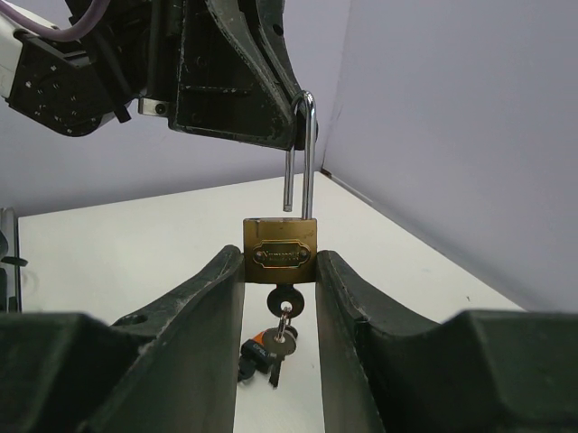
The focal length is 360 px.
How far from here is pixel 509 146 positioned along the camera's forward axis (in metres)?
0.609

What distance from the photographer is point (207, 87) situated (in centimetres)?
18.3

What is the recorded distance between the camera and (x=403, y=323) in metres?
0.072

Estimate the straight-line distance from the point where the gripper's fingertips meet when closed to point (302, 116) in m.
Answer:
0.062

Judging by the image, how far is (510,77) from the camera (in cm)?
58.8

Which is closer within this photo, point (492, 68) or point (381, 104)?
point (492, 68)

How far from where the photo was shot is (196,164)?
2.717 ft

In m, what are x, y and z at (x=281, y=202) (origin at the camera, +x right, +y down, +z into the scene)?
(-0.013, -0.026, 0.819)

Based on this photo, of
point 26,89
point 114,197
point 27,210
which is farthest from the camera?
point 114,197

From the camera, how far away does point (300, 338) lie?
19.10 inches

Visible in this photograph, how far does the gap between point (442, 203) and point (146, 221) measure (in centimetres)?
60.1

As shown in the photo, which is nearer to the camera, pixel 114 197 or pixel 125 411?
pixel 125 411

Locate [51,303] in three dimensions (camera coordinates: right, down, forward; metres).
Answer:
(-0.325, 0.124, 0.484)

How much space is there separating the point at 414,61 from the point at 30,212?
0.828 meters

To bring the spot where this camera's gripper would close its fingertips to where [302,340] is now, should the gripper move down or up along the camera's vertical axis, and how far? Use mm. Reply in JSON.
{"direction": "down", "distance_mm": 154}

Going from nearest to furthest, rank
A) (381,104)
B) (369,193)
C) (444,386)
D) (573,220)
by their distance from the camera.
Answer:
(444,386)
(573,220)
(381,104)
(369,193)

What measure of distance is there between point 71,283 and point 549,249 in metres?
0.762

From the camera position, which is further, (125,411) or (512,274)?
(512,274)

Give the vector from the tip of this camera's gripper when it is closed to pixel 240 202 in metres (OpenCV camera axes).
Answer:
(-0.101, -0.044, 0.646)

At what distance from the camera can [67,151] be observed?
2.186 feet

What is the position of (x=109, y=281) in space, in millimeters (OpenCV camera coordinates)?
(-268, 103, 533)

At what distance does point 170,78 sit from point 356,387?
0.600ft

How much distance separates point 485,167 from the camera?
65.2cm

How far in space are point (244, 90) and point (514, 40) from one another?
0.605m

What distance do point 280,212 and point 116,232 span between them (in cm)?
32.9

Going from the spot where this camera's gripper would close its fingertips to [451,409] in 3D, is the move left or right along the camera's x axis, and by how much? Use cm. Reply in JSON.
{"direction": "right", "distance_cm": 2.1}

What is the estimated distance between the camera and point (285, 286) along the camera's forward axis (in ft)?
0.478
